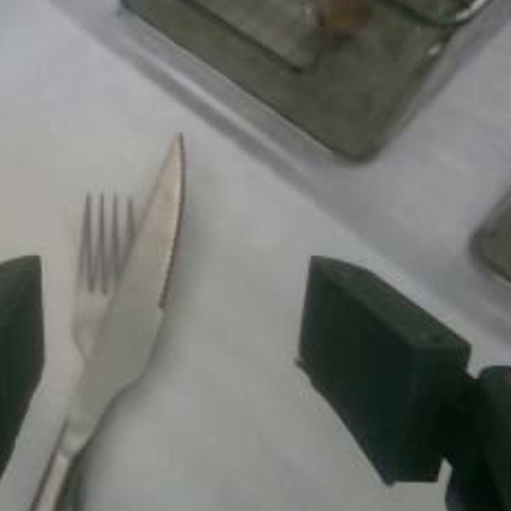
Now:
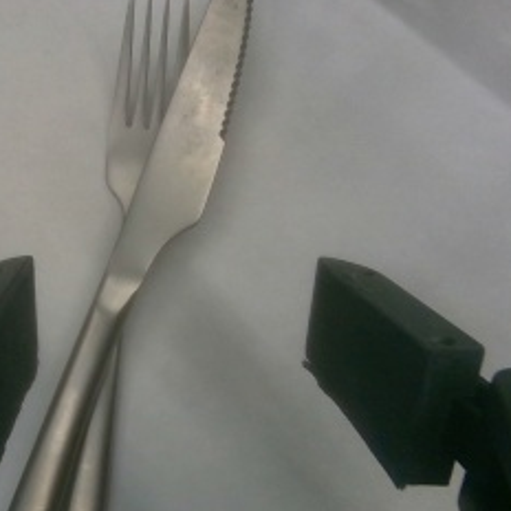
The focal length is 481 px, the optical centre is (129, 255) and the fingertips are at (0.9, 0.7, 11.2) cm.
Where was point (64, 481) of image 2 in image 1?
out of view
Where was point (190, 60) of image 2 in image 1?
[135, 245]
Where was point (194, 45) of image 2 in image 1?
[138, 233]
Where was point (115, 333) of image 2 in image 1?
[76, 467]
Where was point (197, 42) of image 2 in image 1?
[140, 231]
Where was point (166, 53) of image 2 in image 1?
[117, 239]
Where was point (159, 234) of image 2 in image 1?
[109, 390]
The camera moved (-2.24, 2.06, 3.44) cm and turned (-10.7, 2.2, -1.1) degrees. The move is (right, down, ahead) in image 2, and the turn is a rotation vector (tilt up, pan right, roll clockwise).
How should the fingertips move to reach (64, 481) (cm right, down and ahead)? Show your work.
In image 1: out of view, so can't triangulate
Estimated depth ≈ 13.6 cm
Right of the camera = (x - centre x) * depth / focal length = (64 - 129) * 13.6 / 481 = -1.8 cm
Down from the camera = (y - centre y) * depth / focal length = (481 - 255) * 13.6 / 481 = 6.4 cm
Offset = (right, down, depth) - fingertips = (-1.8, 6.4, 13.6) - (0.9, 0.7, 11.2) = (-2.7, 5.7, 2.4) cm
Is that point where the fingertips would close? no
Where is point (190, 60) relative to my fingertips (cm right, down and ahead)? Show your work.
In image 1: (135, 245)
Lens distortion: small
With the camera's turn undone = (135, 245) rotated by (10.7, -2.2, 1.1) degrees = (117, 154)
Disparity in y = 154 - 60 = 94 px
Pixels from centre = 154 - 255 = -101 px
Depth = (focal length * move down - pixels from centre * move ahead) / disparity = (481 * 2.06 - (-101) * 3.44) / 94 = (990.86 - (-347.44)) / 94 = 1338.3 / 94 = 14.2 cm
Right of the camera = (x - centre x) * depth / focal length = (190 - 129) * 14.2 / 481 = 1.8 cm
Down from the camera = (y - centre y) * depth / focal length = (60 - 255) * 14.2 / 481 = -5.8 cm
Offset = (right, down, depth) - fingertips = (1.8, -5.8, 14.2) - (0.9, 0.7, 11.2) = (0.9, -6.5, 3.0) cm
Is that point where the fingertips would close? no
